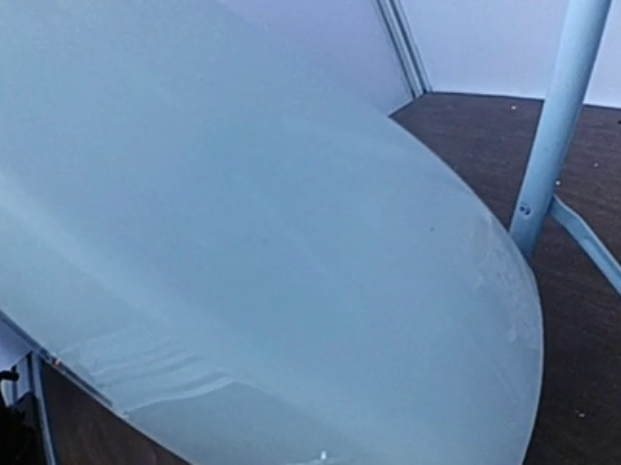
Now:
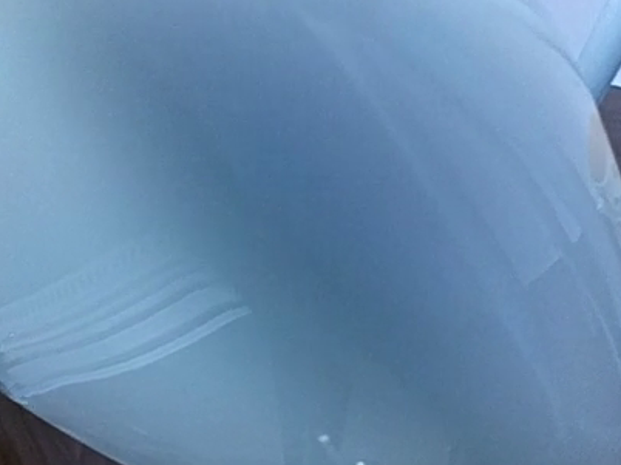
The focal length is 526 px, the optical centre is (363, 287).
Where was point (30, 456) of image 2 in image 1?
out of view
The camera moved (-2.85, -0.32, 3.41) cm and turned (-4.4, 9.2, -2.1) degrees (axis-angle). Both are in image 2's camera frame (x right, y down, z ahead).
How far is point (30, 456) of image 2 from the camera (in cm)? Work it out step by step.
Same point in image 1: out of view, so can't triangulate
Estimated depth ≈ 32.0 cm
